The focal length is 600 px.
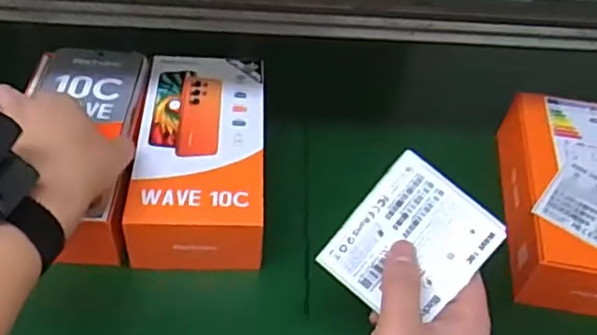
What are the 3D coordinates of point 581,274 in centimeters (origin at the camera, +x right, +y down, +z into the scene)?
(20.5, 7.7, 43.8)

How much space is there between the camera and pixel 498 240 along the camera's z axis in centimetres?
33.2

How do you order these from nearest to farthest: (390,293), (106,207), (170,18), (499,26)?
(390,293) < (106,207) < (170,18) < (499,26)

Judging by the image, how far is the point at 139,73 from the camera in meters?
0.52

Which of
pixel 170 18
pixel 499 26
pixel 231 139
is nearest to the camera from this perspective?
pixel 231 139

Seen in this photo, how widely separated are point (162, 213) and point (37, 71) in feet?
0.64

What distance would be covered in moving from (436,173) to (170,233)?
19.4 centimetres

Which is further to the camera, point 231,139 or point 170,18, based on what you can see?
point 170,18

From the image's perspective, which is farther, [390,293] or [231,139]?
[231,139]

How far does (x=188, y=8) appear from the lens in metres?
0.67

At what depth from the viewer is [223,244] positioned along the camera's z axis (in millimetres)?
442

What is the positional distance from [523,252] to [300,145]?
0.709ft

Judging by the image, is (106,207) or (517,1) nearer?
(106,207)

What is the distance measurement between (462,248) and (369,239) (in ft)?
0.17

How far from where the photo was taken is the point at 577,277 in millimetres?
438

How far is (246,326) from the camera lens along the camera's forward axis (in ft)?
1.51

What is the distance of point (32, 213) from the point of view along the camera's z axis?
12.25 inches

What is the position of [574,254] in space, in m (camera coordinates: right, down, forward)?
(0.198, 0.063, 0.434)

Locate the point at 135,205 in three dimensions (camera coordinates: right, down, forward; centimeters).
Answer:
(-11.5, 2.7, 42.8)

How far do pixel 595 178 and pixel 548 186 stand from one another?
0.05 metres

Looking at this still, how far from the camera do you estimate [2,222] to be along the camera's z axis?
29.5cm

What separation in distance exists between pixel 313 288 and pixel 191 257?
0.310 feet

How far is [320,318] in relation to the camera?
1.481 feet
